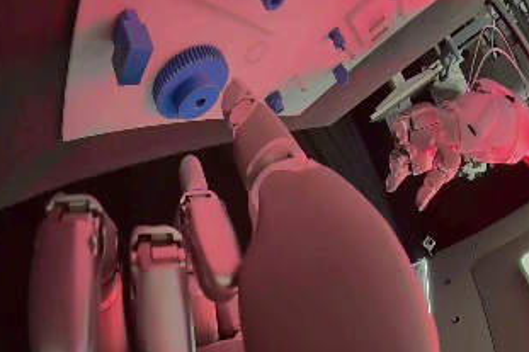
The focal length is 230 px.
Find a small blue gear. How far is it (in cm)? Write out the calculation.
Position in the image: (193, 80)
Edges: (160, 113), (220, 52)
Size in pixels = sqrt((220 - 160)^2 + (113 - 52)^2) = 86 px
True size: about 5.6 cm
Depth = focal length * true size / size in pixels = 230 * 5.6 / 86 = 15.0 cm
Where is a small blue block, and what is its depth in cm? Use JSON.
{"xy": [131, 38], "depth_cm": 8.2}
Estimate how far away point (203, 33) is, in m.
0.13
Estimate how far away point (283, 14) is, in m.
0.14
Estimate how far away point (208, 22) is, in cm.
12.6
